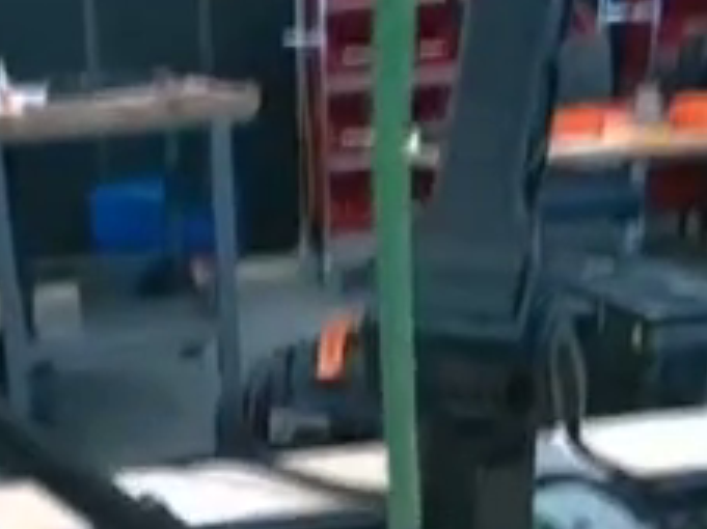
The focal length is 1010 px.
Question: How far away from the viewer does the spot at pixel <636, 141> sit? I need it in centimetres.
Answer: The estimated depth of the spot at pixel <636, 141> from the camera is 294.5cm.

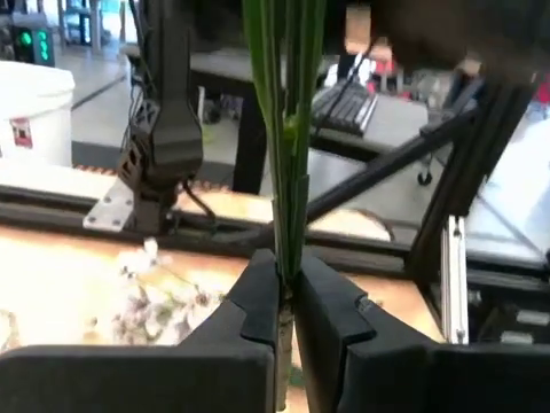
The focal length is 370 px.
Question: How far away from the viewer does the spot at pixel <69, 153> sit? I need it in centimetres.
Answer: The estimated depth of the spot at pixel <69, 153> from the camera is 218.6cm.

